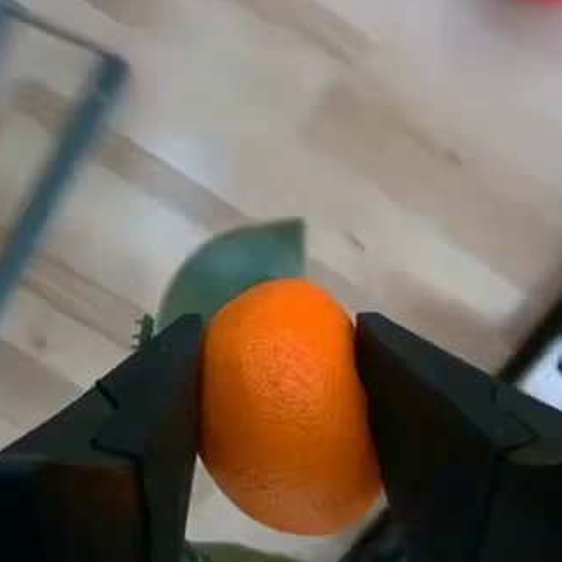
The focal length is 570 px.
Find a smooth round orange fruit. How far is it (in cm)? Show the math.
Location: (284, 441)
Endpoints: (201, 424), (363, 396)
Size in the image = √((363 − 201)² + (424 − 396)²) = 164 px
Physical size ≈ 2.7 cm
Depth = focal length × physical size ÷ size in the image = 570 × 2.7 ÷ 164 = 9.4 cm
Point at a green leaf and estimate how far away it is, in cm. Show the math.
Location: (253, 256)
Endpoints: (163, 300), (302, 235)
Size in the image = √((302 − 163)² + (300 − 235)²) = 153 px
Physical size ≈ 7.9 cm
Depth = focal length × physical size ÷ size in the image = 570 × 7.9 ÷ 153 = 29.4 cm
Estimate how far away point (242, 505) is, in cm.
9.3
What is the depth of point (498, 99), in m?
0.256
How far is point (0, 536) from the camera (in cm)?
3.6
